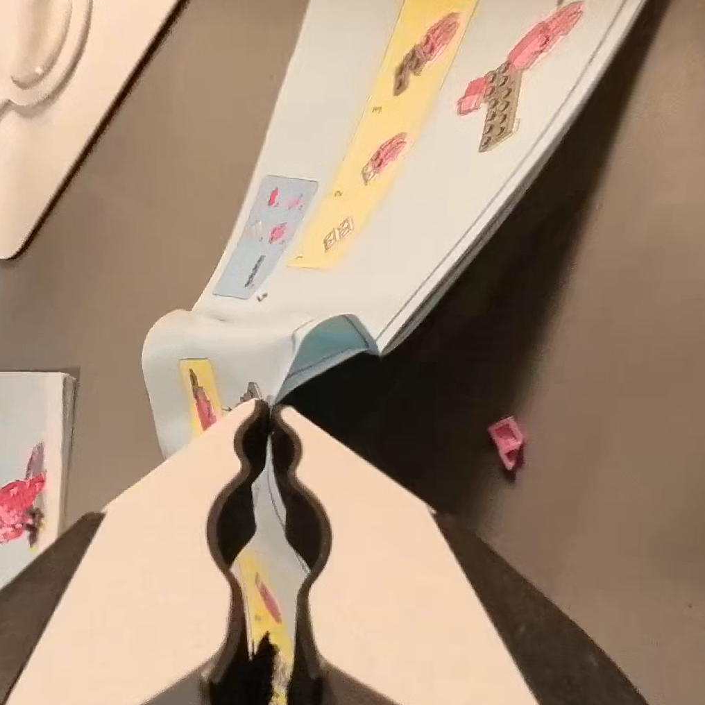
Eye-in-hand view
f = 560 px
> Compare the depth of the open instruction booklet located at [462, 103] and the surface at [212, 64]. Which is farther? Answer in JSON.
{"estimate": "surface at [212, 64]"}
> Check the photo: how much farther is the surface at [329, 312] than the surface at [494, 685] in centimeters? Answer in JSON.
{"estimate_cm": 13.9}
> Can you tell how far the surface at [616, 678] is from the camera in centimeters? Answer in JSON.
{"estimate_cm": 6.7}
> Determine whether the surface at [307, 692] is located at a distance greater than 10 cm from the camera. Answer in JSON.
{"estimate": true}
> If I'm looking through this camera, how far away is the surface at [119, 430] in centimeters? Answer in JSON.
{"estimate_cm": 26.8}
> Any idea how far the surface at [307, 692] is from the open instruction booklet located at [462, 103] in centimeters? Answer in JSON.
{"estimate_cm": 21.5}
